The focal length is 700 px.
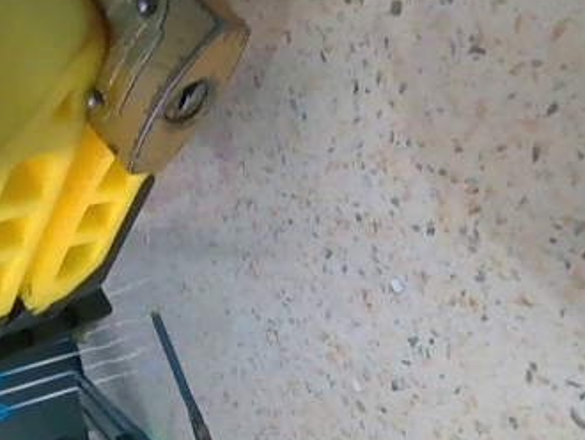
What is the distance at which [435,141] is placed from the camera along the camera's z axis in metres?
0.14

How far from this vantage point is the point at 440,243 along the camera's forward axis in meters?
0.15

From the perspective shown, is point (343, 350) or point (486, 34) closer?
point (486, 34)

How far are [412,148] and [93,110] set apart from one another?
2.78 inches

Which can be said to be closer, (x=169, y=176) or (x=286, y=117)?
(x=286, y=117)

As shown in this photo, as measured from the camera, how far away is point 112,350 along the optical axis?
0.51 m

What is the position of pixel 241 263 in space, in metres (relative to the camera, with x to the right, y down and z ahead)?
(-0.018, 0.016, 0.248)

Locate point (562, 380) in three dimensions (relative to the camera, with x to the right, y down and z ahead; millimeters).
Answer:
(48, 29, 128)

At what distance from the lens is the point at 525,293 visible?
5.19 inches

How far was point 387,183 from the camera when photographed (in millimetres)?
162

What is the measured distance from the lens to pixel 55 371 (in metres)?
0.69

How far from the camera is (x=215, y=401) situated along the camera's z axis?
1.020ft

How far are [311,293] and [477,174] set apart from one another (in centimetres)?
8.2

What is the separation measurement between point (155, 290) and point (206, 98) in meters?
0.26

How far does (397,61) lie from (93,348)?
0.49 m

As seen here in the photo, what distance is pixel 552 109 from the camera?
0.12 metres

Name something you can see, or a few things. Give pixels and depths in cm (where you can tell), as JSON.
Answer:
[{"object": "padlock", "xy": [171, 43], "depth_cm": 10.4}, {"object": "key", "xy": [185, 398]}, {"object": "speckled tabletop", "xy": [509, 178], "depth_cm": 13.0}, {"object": "keyhole", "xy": [188, 100], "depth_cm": 10.8}]

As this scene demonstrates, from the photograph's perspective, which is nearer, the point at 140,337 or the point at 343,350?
the point at 343,350
